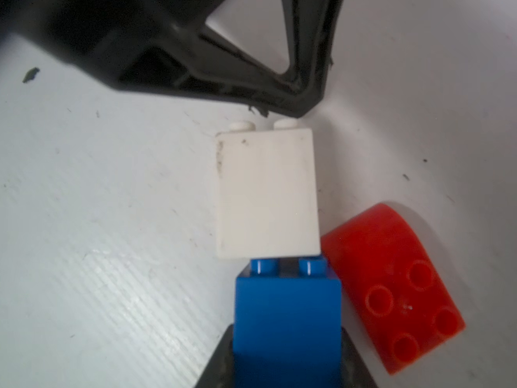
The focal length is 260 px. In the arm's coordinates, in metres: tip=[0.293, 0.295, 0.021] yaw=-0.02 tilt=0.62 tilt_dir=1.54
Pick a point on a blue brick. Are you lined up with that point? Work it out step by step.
Blue brick: pixel (288, 313)
Where the gripper would land if lowered straight down: (284, 339)
Error right in the image ≈ 0.001 m
Error up in the image ≈ 0.013 m
Image right, in the arm's axes = (cos(yaw), sin(yaw)) = (cos(-0.02), sin(-0.02)) = (1.000, -0.020)
Image up, in the arm's axes = (-sin(yaw), cos(yaw)) = (0.020, 1.000)
Move = error right · image right + error up · image up = 0.001 · (1.000, -0.020) + 0.013 · (0.020, 1.000) = (0.001, 0.013) m
Goal = tip + move = (0.293, 0.295) + (0.001, 0.013) = (0.294, 0.308) m
Length of the move = √(0.001² + 0.013²) = 0.013 m
Lined up (within 0.02 m)? 0.013 < 0.02, so yes
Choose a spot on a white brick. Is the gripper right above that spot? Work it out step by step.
White brick: pixel (266, 192)
Where the gripper would land if lowered straight down: (284, 339)
Error right in the image ≈ -0.007 m
Error up in the image ≈ 0.048 m
Image right, in the arm's axes = (cos(yaw), sin(yaw)) = (cos(-0.02), sin(-0.02)) = (1.000, -0.020)
Image up, in the arm's axes = (-sin(yaw), cos(yaw)) = (0.020, 1.000)
Move = error right · image right + error up · image up = -0.007 · (1.000, -0.020) + 0.048 · (0.020, 1.000) = (-0.006, 0.048) m
Goal = tip + move = (0.293, 0.295) + (-0.006, 0.048) = (0.287, 0.343) m
Length of the move = √((-0.006)² + 0.048²) = 0.048 m
Lined up (within 0.02 m)? 0.048 ≥ 0.02, so no
